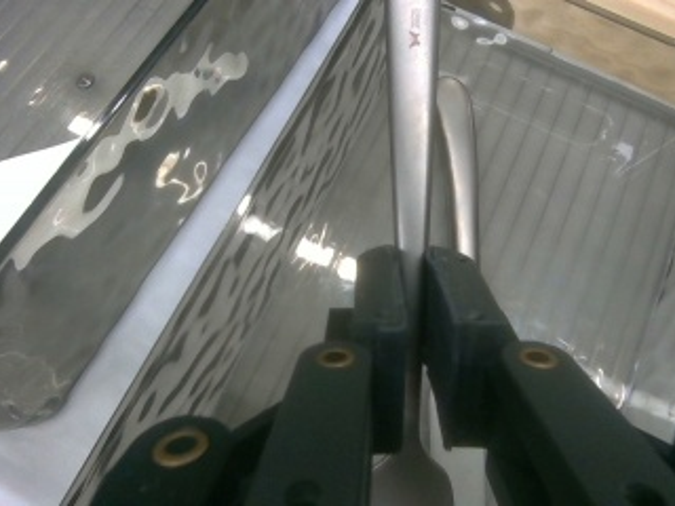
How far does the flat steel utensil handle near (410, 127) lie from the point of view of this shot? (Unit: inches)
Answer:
3.4 in
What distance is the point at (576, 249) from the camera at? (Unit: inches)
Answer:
7.7 in
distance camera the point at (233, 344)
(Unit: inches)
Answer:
6.7 in
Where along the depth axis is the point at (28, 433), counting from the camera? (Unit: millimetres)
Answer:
181 mm
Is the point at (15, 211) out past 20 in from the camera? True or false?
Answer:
false
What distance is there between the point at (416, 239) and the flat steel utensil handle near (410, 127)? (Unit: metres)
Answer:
0.021 m
